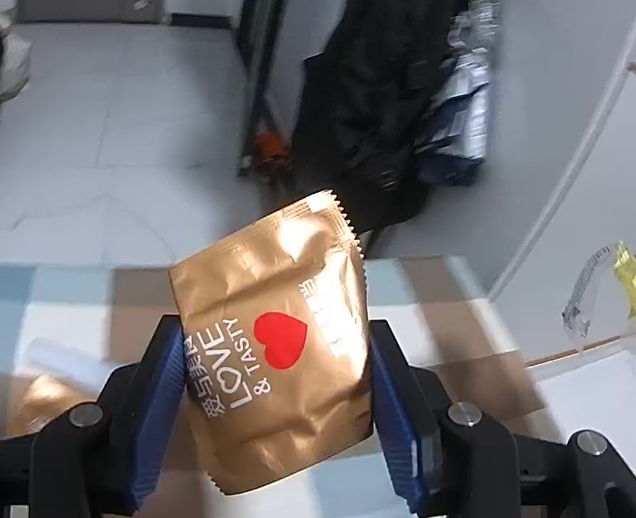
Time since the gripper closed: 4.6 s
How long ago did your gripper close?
Your gripper closed 4.6 seconds ago.
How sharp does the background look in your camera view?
Somewhat soft and blurry
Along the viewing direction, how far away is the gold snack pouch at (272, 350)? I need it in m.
Around 0.105 m
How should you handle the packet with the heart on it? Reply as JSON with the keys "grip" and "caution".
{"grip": "gentle, from both sides", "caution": "avoid squeezing hard enough to crush the contents or burst the wrapper"}
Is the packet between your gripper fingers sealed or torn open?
The packet looks sealed, with no visible tear.
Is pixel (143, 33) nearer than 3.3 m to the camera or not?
Yes
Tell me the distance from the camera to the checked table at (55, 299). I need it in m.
Around 0.282 m
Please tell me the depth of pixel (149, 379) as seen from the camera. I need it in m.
Around 0.088 m
